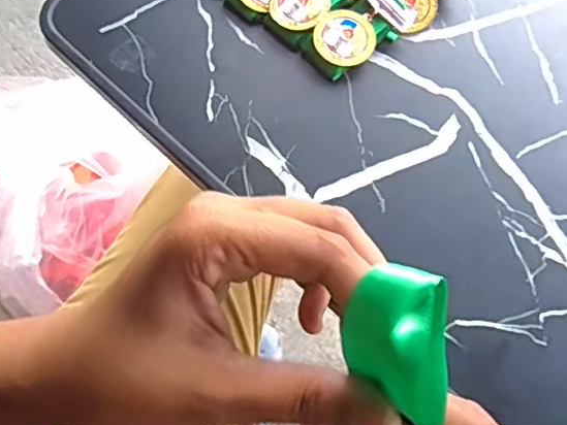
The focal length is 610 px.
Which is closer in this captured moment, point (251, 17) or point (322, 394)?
point (322, 394)

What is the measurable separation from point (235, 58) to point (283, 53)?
30mm

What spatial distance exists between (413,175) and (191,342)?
194mm

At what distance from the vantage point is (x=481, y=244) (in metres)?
0.34

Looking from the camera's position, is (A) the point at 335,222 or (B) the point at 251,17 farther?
(B) the point at 251,17

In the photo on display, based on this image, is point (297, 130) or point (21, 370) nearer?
point (21, 370)

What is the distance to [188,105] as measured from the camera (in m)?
0.37

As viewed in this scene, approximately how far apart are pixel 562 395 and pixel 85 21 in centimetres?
34.4

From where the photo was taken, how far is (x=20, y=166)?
0.67 meters

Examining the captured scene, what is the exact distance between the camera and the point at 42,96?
683mm

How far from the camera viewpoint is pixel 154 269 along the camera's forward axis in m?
0.20

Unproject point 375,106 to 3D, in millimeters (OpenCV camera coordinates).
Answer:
(56, -65, 370)

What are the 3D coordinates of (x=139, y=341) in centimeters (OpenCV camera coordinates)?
(-4.6, 4.0, 20.4)

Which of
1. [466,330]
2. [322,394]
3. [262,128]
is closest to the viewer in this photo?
[322,394]

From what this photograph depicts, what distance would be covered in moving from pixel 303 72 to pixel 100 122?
39.4 centimetres

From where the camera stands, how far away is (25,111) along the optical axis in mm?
670

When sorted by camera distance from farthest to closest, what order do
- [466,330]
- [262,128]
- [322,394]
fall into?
[262,128] > [466,330] > [322,394]

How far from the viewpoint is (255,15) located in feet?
1.27

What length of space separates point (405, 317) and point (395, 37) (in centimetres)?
26.5

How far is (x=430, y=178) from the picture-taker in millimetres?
356

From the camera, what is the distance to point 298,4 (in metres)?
0.38

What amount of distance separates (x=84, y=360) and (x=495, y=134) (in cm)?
26.4

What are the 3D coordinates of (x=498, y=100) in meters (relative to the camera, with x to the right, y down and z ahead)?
(0.131, -0.070, 0.375)
